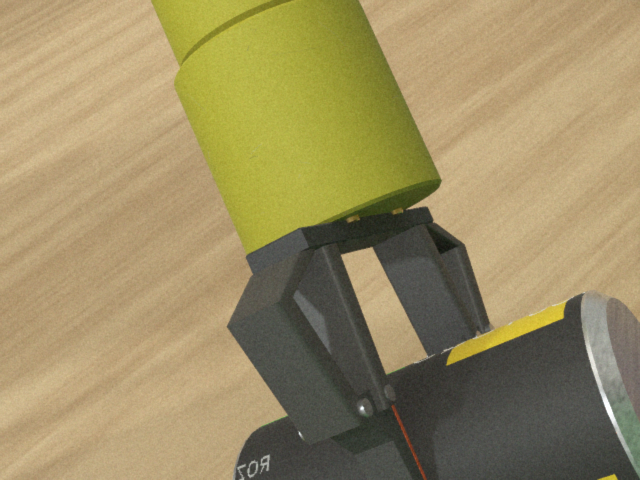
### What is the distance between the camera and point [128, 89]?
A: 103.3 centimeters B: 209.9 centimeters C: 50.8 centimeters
C

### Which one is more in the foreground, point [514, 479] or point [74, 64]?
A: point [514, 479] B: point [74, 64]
A

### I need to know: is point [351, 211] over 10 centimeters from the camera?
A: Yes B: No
A

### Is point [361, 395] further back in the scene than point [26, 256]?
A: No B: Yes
A

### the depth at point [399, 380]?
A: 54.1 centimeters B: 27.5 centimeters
B

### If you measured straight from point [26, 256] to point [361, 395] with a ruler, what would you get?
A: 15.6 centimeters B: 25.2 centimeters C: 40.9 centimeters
B

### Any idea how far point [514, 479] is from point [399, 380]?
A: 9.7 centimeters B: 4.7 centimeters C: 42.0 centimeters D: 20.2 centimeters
B

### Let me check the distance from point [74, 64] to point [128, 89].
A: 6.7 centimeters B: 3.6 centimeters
B

